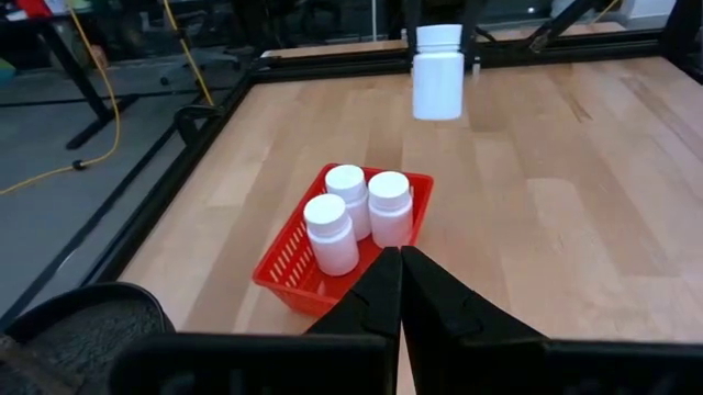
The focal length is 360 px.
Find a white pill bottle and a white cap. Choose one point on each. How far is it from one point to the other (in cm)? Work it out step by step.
White pill bottle: at (437, 60), depth ≈ 27.8 cm
White cap: at (389, 184), depth ≈ 31.7 cm
Gap across the image ≈ 10.2 cm
Depth gap = 31.7 − 27.8 = 3.9 cm
Straight-line distance = √(gap across the image² + depth gap²) = √(10.2² + 3.9²) = 10.9 cm
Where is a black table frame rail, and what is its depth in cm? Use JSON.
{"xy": [667, 42], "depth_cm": 57.2}
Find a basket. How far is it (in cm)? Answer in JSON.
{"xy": [313, 297], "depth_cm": 26.2}
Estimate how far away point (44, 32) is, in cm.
237.8
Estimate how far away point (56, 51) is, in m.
2.46
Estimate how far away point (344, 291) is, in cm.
32.6
